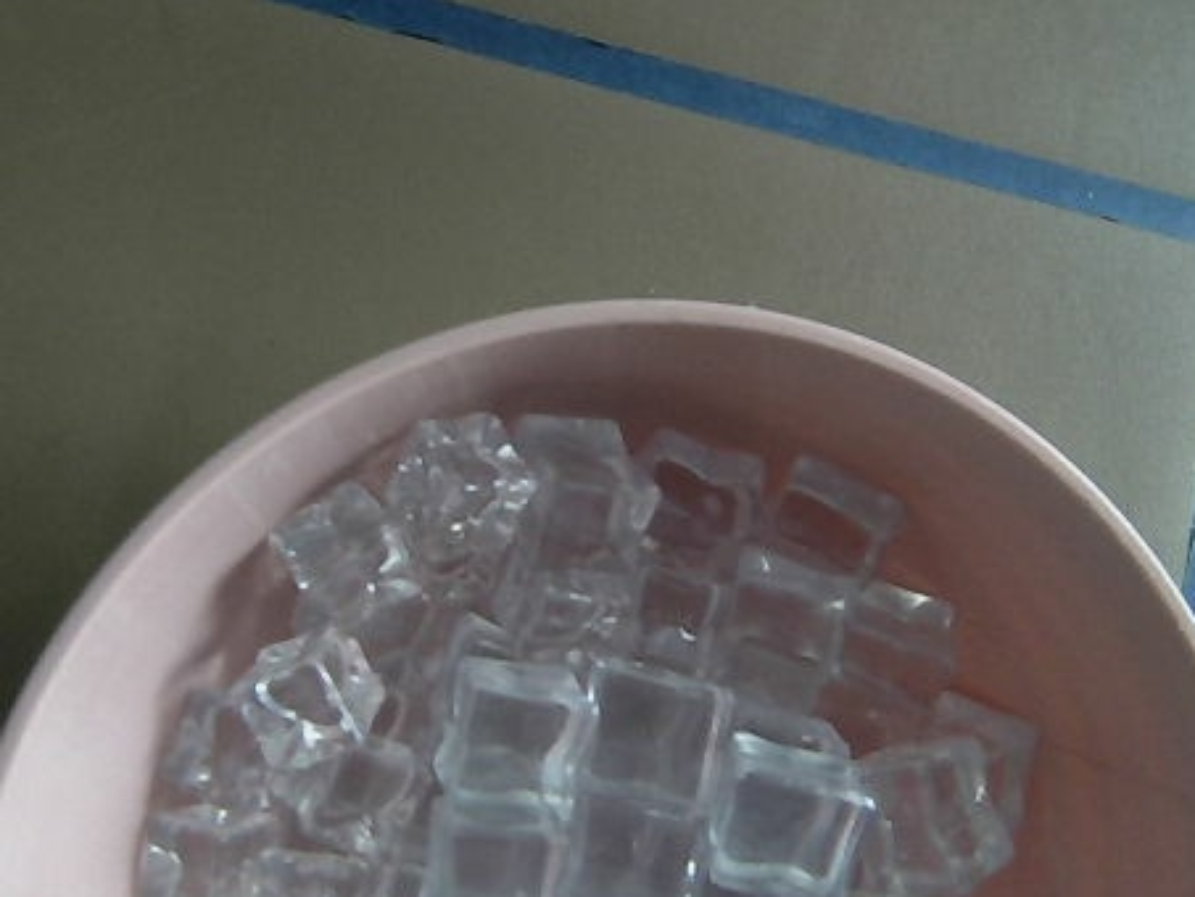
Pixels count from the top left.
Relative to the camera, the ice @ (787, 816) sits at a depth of 221 mm.
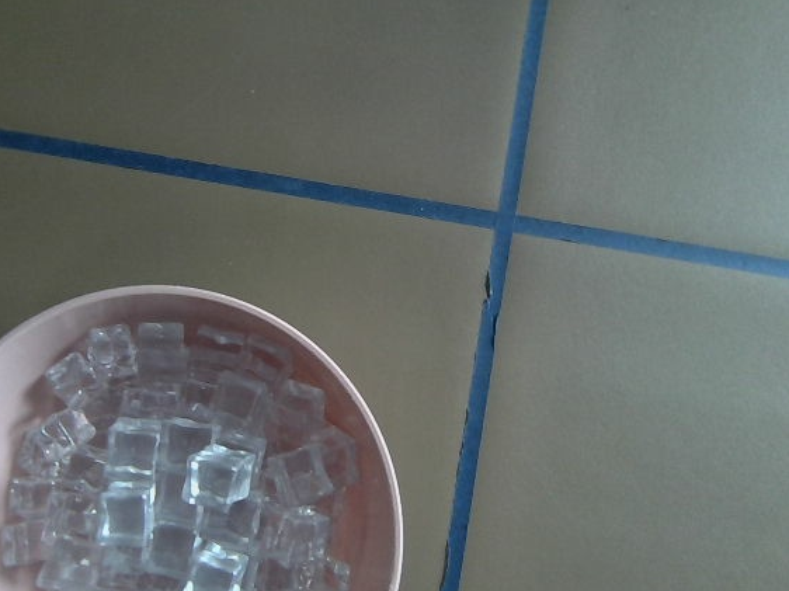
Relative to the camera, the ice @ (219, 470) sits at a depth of 306 mm.
